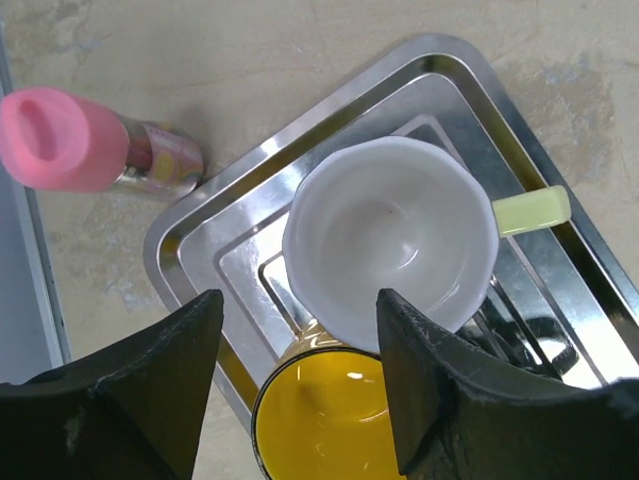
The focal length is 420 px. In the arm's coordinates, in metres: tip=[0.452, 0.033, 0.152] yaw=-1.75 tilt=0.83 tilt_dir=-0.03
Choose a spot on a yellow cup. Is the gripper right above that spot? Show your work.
Yellow cup: at (320, 424)
Where the gripper would land: (307, 290)
Error right in the picture ~ -0.008 m, after correcting for the viewing angle (in raw pixels, the point is right of the landing spot)
Error up in the picture ~ -0.098 m
Picture right, in the arm's axes = (cos(yaw), sin(yaw)) = (cos(-1.75), sin(-1.75)) = (-0.178, -0.984)
Picture up, in the arm's axes = (-sin(yaw), cos(yaw)) = (0.984, -0.178)
Move = error right * picture right + error up * picture up = -0.008 * (-0.178, -0.984) + (-0.098) * (0.984, -0.178) = (-0.095, 0.025) m
New position = tip + move = (0.452, 0.033) + (-0.095, 0.025) = (0.357, 0.058) m
Distance to move = sqrt((-0.095)**2 + 0.025**2) = 0.098 m
Lined up (within 0.02 m)? 0.098 >= 0.02, so no
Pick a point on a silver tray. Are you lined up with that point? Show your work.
Silver tray: at (564, 314)
Where the gripper would land: (307, 290)
Error right in the picture ~ 0.145 m
Error up in the picture ~ -0.030 m
Picture right, in the arm's axes = (cos(yaw), sin(yaw)) = (cos(-1.75), sin(-1.75)) = (-0.178, -0.984)
Picture up, in the arm's axes = (-sin(yaw), cos(yaw)) = (0.984, -0.178)
Move = error right * picture right + error up * picture up = 0.145 * (-0.178, -0.984) + (-0.030) * (0.984, -0.178) = (-0.055, -0.137) m
New position = tip + move = (0.452, 0.033) + (-0.055, -0.137) = (0.397, -0.104) m
Distance to move = sqrt((-0.055)**2 + (-0.137)**2) = 0.148 m
Lined up (within 0.02 m)? 0.148 >= 0.02, so no
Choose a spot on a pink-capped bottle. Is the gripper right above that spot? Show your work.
Pink-capped bottle: at (63, 142)
Where the gripper would land: (307, 290)
Error right in the picture ~ -0.097 m
Error up in the picture ~ 0.059 m
Picture right, in the arm's axes = (cos(yaw), sin(yaw)) = (cos(-1.75), sin(-1.75)) = (-0.178, -0.984)
Picture up, in the arm's axes = (-sin(yaw), cos(yaw)) = (0.984, -0.178)
Move = error right * picture right + error up * picture up = -0.097 * (-0.178, -0.984) + 0.059 * (0.984, -0.178) = (0.075, 0.085) m
New position = tip + move = (0.452, 0.033) + (0.075, 0.085) = (0.527, 0.118) m
Distance to move = sqrt(0.075**2 + 0.085**2) = 0.113 m
Lined up (within 0.02 m)? 0.113 >= 0.02, so no
